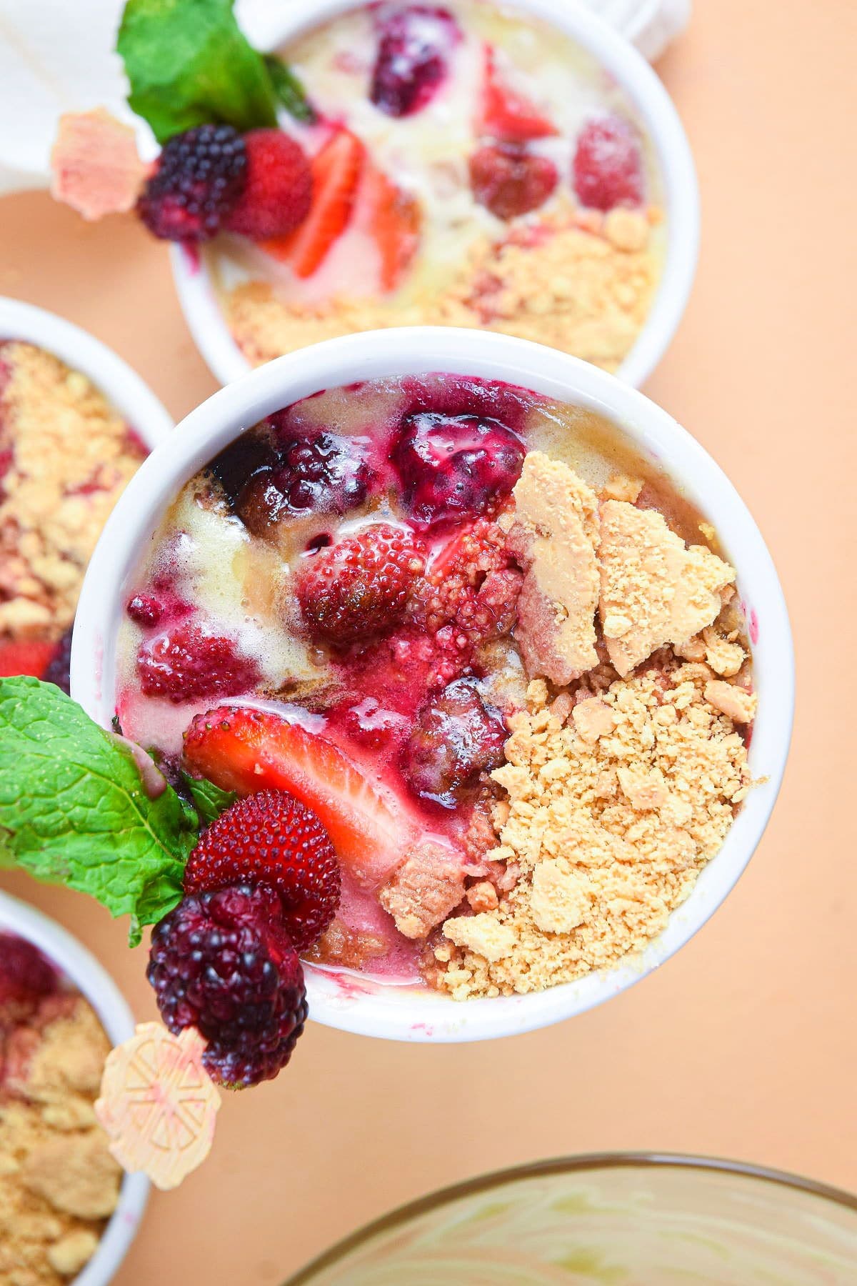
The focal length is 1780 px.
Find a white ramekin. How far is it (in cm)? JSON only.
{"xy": [545, 379], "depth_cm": 23.6}
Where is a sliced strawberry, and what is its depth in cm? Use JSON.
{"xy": [307, 778], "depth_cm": 23.7}
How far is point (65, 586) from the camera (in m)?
0.292
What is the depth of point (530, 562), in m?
0.234
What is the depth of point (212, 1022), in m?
0.216
